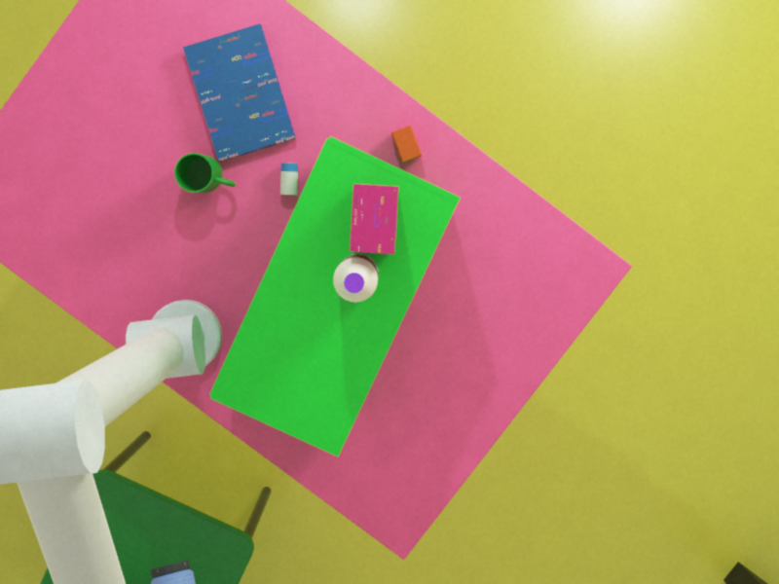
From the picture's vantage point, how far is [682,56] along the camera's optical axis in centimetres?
284.9

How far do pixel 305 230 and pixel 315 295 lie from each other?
10.9 cm

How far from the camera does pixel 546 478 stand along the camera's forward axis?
2949 mm

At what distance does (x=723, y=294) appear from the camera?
2.905 meters

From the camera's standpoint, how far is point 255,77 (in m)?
1.960

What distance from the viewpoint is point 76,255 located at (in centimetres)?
201.3

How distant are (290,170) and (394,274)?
391 millimetres

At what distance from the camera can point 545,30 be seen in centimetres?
284.2

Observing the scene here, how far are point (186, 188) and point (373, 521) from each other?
755 millimetres

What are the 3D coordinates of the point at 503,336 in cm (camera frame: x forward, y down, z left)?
(202.7, 8.8, -22.6)

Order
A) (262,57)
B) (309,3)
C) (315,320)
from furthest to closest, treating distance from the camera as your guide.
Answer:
(309,3), (262,57), (315,320)

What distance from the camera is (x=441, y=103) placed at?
285.9 centimetres

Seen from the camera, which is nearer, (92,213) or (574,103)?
(92,213)

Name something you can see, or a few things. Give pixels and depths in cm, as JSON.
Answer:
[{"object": "battery", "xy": [288, 178], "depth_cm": 196.8}, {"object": "jar", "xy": [173, 574], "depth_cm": 168.1}]

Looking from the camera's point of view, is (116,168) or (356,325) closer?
(356,325)

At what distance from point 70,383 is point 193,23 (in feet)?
3.362

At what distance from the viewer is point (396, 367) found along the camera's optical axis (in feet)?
6.668

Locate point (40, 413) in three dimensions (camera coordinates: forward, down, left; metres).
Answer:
(1.126, 0.133, 0.384)
